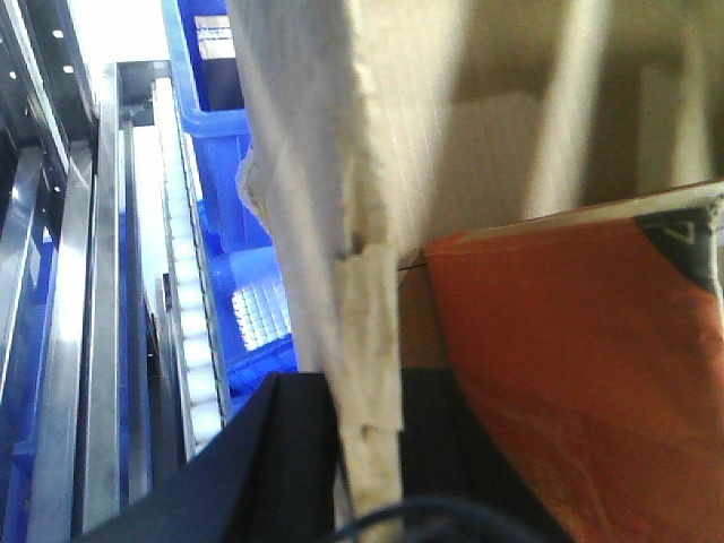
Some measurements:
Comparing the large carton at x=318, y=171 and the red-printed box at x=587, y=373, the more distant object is the red-printed box.
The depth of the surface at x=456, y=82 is 27.3 cm.
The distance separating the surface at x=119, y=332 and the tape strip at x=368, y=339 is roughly 45.7 cm.
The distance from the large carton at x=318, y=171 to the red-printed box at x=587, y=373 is 10.0 cm.
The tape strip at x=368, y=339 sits 7.5 cm from the camera.
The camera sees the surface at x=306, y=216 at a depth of 11.2 cm.
